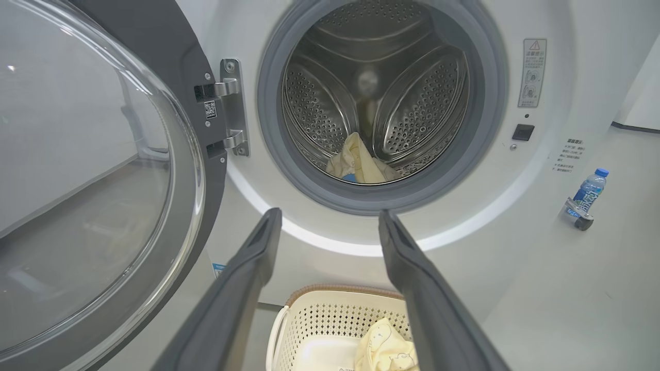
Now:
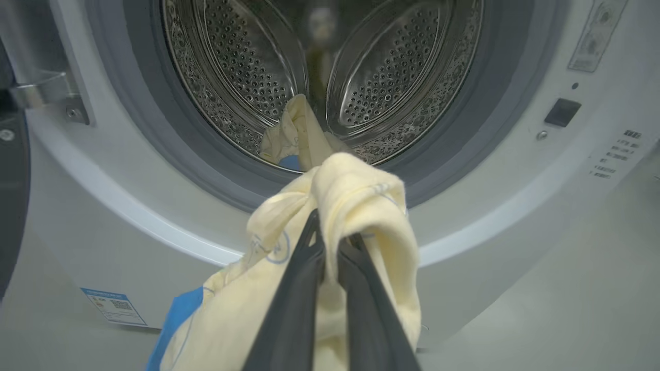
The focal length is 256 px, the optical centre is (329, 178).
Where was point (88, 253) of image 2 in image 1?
[236, 230]
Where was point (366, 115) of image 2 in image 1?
[405, 144]
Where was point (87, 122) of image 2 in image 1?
[247, 155]
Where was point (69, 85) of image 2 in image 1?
[243, 136]
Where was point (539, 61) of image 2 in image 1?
[495, 105]
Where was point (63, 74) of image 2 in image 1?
[241, 131]
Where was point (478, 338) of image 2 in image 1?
[519, 333]
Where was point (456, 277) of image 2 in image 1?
[477, 257]
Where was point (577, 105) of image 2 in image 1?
[532, 127]
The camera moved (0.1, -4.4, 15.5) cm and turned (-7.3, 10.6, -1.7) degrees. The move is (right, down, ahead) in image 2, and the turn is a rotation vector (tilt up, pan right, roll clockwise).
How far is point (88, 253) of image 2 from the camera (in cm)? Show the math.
Match in image 1: (236, 230)
Lens distortion: too large to triangulate
Depth ≈ 23.7 cm
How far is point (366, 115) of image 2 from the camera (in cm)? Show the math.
Match in image 1: (405, 144)
Lens distortion: small
Corrected for the turn = (405, 144) rotated by (7.3, -10.6, 1.7) degrees = (358, 113)
Disparity in x = 358 − 366 = -8 px, too small to triangulate
Depth ≈ 56.7 cm
